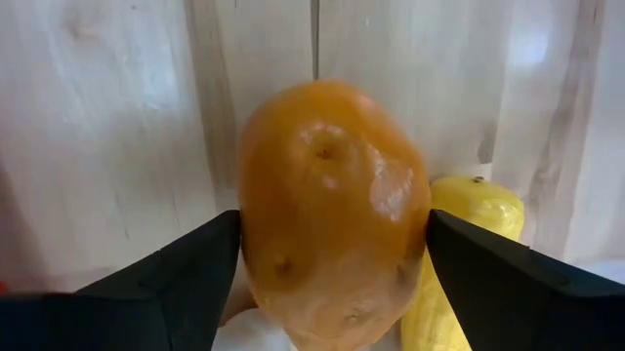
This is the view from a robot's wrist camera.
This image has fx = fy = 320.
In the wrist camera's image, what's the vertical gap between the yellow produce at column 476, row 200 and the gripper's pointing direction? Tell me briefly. Approximately 0.2 centimetres up.
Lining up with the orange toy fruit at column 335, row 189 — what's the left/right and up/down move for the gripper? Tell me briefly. That's 0.4 centimetres to the left and 2.2 centimetres up.
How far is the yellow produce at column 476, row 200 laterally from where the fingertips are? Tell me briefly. 5.4 centimetres to the right, roughly.
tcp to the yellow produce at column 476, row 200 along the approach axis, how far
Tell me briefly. 1.7 centimetres forward.
